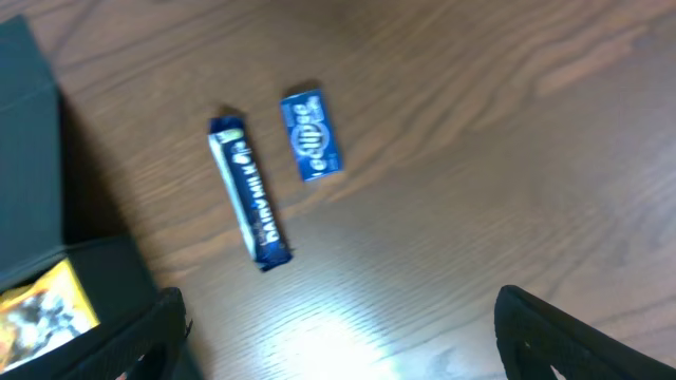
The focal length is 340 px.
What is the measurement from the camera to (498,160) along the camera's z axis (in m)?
0.325

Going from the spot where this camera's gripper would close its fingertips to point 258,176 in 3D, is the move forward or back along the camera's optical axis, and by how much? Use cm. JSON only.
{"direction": "forward", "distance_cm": 21.6}

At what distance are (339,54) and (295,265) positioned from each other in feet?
0.682

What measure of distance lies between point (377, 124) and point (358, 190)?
0.217ft

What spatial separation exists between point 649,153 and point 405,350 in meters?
0.298

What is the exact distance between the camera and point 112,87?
0.335 meters

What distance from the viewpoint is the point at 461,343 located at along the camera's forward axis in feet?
1.087

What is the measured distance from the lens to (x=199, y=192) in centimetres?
33.5

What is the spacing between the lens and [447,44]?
1.061ft

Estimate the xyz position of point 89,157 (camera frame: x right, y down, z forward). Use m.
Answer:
(-0.245, -0.031, 0.338)

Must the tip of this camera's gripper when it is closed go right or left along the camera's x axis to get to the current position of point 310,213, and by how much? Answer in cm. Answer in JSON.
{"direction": "left", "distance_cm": 2.4}

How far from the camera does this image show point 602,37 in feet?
1.044

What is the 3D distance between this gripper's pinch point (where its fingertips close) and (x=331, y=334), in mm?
263

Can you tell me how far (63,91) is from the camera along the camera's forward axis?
33.7cm

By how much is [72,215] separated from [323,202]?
25.3 centimetres

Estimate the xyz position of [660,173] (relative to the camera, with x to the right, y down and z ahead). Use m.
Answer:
(0.307, -0.014, 0.320)

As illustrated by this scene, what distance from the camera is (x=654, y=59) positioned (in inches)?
12.50

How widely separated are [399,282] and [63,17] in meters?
0.420

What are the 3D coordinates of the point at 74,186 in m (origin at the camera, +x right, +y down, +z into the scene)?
(-0.260, -0.002, 0.339)

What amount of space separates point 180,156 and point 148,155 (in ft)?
0.105

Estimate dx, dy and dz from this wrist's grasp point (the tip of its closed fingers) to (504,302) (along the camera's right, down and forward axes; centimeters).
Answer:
(4.4, -0.5, -0.6)

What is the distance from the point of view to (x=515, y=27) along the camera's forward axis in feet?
1.052
